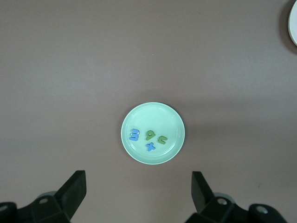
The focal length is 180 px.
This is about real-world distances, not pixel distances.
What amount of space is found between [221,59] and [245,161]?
349 mm

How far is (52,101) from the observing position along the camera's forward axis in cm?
57.2

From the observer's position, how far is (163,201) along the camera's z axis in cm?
62.1

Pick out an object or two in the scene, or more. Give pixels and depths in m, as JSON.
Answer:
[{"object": "green plate", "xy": [174, 120], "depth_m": 0.579}]

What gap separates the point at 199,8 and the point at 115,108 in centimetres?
39.9

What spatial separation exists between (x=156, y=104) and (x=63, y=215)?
48.4cm

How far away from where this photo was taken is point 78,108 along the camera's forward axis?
576 millimetres

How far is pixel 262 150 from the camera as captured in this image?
602 mm

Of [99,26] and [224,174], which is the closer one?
[99,26]

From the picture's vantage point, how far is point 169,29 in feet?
1.802

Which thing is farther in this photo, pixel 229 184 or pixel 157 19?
pixel 229 184

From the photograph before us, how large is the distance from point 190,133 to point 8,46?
631mm

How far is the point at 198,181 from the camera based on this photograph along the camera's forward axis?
0.428ft

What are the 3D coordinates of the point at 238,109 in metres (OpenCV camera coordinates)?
(0.288, -0.013, 0.583)

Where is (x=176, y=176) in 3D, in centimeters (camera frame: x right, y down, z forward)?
(8.9, 21.3, 60.9)

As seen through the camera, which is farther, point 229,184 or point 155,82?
point 229,184

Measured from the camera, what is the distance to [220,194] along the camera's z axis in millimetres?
618

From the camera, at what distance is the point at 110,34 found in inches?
21.59
